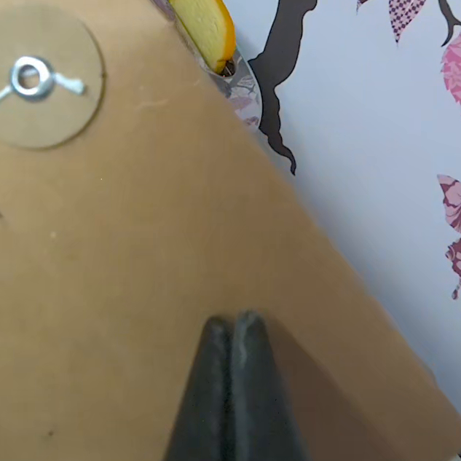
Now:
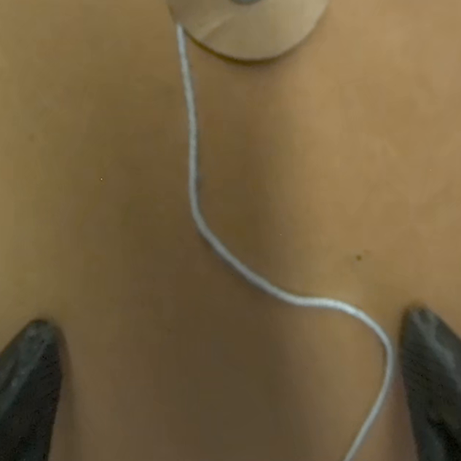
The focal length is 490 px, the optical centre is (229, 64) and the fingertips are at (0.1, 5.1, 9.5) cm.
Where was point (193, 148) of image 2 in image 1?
out of view
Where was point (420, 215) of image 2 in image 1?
[74, 373]
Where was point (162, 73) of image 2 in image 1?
out of view
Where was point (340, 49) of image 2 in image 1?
out of view
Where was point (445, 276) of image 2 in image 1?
[139, 408]
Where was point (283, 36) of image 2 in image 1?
out of view
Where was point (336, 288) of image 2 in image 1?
out of view
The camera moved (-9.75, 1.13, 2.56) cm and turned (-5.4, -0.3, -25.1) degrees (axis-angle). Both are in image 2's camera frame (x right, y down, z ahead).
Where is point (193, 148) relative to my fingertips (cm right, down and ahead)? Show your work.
Match in image 1: out of view, so can't triangulate
Estimated depth ≈ 8.8 cm
Right of the camera = (x − centre x) × depth ÷ focal length = (193 − 229) × 8.8 ÷ 490 = -0.6 cm
Down from the camera = (y − centre y) × depth ÷ focal length = (148 − 64) × 8.8 ÷ 490 = 1.5 cm
From the fingertips = (right, down, depth) − fingertips = (-0.6, 1.5, 8.8) − (0.1, 5.1, 9.5) = (-0.7, -3.6, -0.7) cm
Is that point where the fingertips would close? no
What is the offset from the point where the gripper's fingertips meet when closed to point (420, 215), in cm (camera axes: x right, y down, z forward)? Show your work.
Match in image 1: (74, 373)
Lens distortion: small
Corrected for the turn = (74, 373) rotated by (5.4, 0.3, 25.1) degrees = (-18, 225)
Parallax in x = -18 − 420 = -438 px
Pixels from centre = -18 − 229 = -247 px
Depth = (focal length × move right − pixels from centre × move ahead) ÷ parallax = (490 × (-9.75) − (-247) × 2.56) ÷ (-438) = (-4777.5 − (-632.32)) ÷ (-438) = -4145.18 ÷ (-438) = 9.5 cm
Right of the camera ≈ 3.7 cm
Down from the camera ≈ 2.7 cm
From the fingertips = (right, down, depth) − fingertips = (3.7, 2.7, 9.5) − (0.1, 5.1, 9.5) = (3.6, -2.4, 0.0) cm
Is that point where the fingertips would close? no
